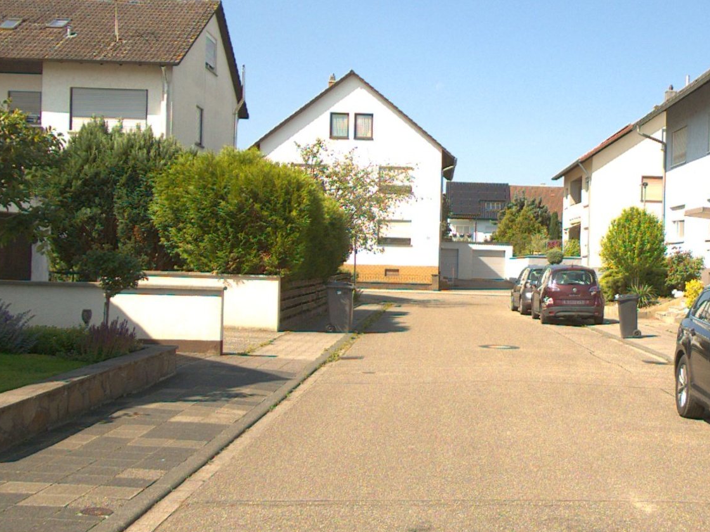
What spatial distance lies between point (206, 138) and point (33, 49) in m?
6.70

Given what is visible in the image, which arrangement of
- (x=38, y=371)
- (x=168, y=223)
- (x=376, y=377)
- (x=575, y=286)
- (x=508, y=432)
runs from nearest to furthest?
(x=508, y=432), (x=38, y=371), (x=376, y=377), (x=168, y=223), (x=575, y=286)

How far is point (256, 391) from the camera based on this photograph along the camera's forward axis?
12.1 meters

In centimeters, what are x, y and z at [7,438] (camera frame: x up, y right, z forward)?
(-127, -266, 822)

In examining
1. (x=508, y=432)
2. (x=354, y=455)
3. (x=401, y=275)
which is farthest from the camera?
(x=401, y=275)

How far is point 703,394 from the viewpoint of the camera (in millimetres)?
9937

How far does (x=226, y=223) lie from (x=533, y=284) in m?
14.2

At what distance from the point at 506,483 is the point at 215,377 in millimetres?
6597

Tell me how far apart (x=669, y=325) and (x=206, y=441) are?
2002 cm

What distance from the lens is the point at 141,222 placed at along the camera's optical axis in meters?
23.6

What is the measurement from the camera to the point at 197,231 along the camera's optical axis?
22.3 meters

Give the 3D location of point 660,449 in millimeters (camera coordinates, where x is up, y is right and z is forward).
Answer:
(-1502, 2605, 8553)

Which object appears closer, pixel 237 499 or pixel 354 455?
pixel 237 499

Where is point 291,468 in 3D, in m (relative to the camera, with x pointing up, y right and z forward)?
(-1.46, -0.48, 7.82)

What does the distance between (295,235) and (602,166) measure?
123 ft

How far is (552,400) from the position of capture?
11.6m

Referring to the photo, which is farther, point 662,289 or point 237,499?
point 662,289

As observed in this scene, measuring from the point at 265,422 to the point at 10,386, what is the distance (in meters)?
2.36

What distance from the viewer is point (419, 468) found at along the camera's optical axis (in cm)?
772

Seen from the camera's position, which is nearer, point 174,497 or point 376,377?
point 174,497

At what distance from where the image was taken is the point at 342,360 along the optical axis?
55.2 feet

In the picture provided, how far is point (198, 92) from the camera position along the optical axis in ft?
121

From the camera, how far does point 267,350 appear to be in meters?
18.0
